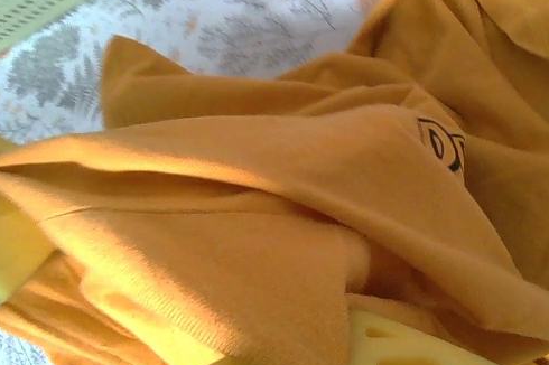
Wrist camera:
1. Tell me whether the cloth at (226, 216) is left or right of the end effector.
Left.
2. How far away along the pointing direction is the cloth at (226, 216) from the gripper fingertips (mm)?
16 millimetres.
